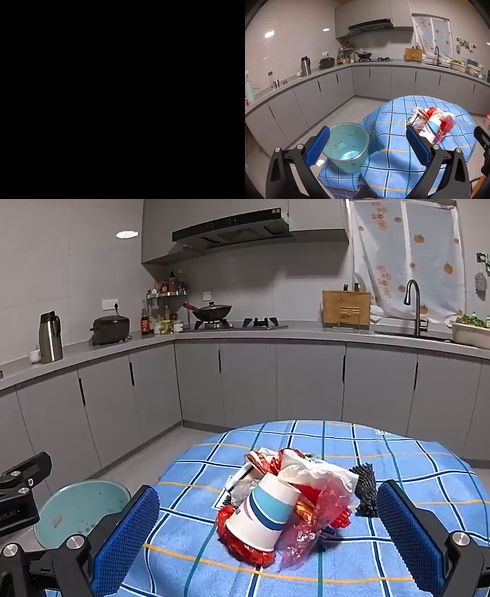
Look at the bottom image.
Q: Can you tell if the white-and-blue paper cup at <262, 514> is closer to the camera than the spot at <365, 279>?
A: yes
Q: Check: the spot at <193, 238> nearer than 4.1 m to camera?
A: yes
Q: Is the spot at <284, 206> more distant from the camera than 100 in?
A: no
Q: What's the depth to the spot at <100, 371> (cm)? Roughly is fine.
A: 142 cm
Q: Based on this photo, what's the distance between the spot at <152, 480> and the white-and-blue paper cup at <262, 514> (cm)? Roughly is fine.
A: 139 cm
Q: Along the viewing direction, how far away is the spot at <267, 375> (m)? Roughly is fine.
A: 1.72 m
